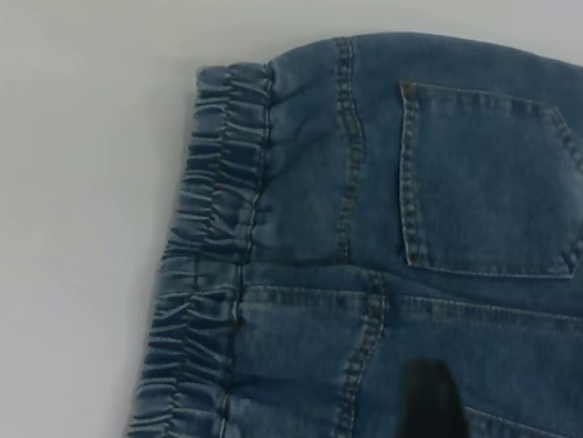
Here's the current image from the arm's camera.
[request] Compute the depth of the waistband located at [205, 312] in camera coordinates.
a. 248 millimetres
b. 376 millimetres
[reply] b.
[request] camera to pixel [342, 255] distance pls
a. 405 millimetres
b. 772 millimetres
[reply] a.
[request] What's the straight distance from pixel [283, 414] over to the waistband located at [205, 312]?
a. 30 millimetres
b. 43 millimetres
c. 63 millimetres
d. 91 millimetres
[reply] c.
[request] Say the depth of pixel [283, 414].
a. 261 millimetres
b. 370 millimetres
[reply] b.
